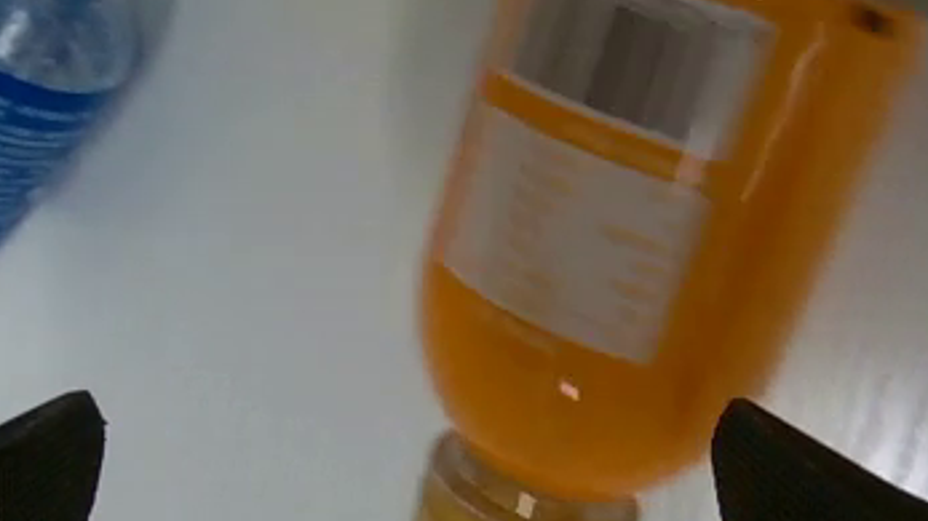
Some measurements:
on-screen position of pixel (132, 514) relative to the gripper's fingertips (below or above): below
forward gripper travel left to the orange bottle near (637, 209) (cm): 2.3
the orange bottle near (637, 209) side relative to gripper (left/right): right
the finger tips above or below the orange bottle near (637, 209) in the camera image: below
